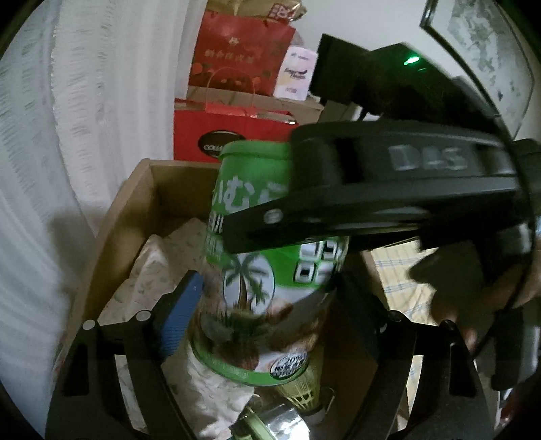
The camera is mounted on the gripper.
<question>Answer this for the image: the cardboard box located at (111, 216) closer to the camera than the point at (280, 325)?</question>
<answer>No</answer>
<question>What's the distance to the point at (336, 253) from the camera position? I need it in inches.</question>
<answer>Approximately 3.9in</answer>
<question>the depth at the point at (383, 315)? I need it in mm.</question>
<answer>Approximately 73mm</answer>
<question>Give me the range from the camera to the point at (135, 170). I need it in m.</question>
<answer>Approximately 0.194m</answer>
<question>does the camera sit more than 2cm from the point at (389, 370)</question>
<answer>Yes</answer>
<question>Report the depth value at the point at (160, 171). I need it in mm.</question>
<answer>Approximately 208mm</answer>
